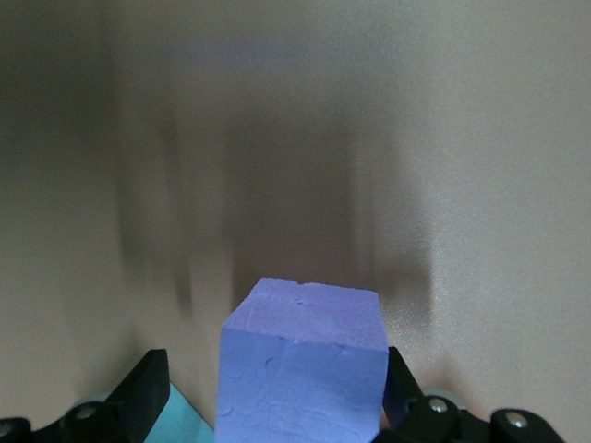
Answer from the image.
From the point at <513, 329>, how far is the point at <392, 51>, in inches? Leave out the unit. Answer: 5.4
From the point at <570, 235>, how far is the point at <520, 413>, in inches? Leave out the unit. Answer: 3.7
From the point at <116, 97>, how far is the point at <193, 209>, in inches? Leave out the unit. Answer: 2.7
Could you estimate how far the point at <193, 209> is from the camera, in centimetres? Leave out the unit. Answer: 17.7
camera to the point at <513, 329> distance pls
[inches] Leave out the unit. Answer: 6.4
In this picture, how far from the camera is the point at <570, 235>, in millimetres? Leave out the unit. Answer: 154
